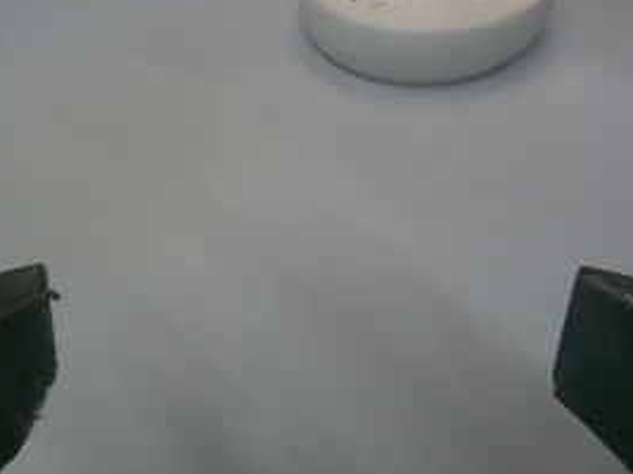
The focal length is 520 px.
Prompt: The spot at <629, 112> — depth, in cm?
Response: 23.7cm

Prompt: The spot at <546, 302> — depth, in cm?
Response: 17.9cm

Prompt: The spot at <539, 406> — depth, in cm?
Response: 15.7cm

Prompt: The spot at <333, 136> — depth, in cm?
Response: 23.0cm

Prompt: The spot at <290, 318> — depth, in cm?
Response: 17.4cm

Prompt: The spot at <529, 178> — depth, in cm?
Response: 21.3cm

